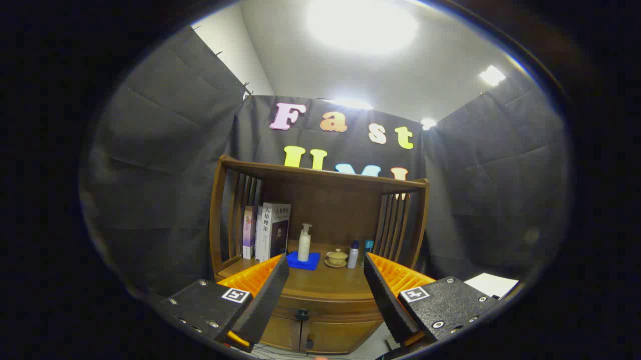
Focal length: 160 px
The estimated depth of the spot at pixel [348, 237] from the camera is 69.0 centimeters.
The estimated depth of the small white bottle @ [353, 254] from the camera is 55.6 centimeters.
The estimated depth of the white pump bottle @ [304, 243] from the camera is 57.8 centimeters.
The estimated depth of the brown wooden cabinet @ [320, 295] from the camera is 35.6 centimeters.
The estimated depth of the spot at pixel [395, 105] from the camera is 180.6 centimeters.
